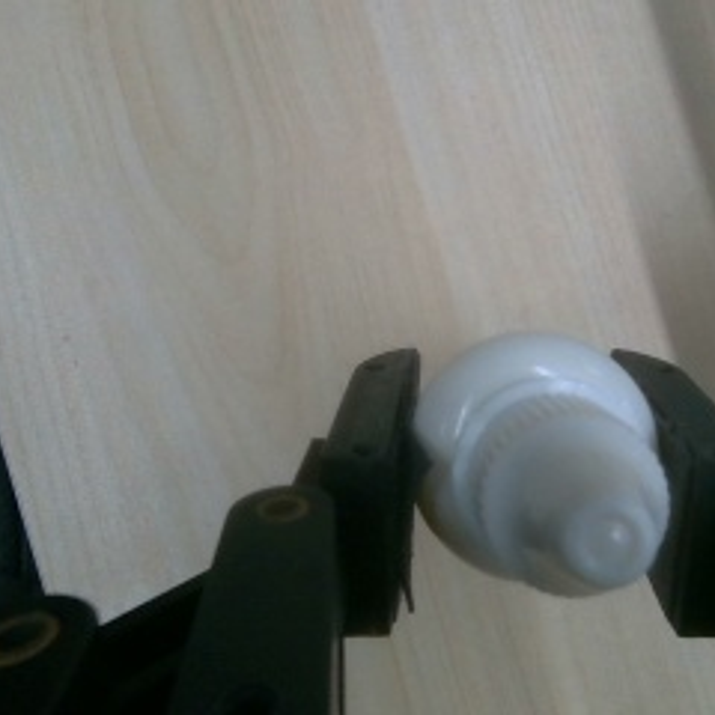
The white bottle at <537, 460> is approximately 1 inch in width.
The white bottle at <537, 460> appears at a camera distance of 3 inches.
